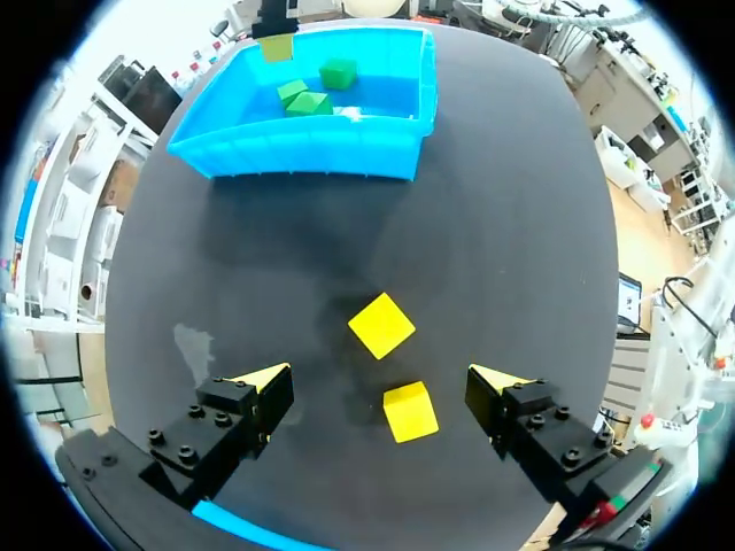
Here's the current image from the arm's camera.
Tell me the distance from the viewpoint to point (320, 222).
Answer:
0.187 meters
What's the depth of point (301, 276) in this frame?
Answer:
0.182 meters
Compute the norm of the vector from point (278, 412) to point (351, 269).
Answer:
0.117 meters
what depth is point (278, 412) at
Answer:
0.088 meters
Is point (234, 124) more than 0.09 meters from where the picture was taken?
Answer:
yes
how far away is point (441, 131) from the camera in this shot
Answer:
0.197 meters
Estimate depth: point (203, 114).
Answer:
0.148 meters
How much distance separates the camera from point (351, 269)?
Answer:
0.181 meters
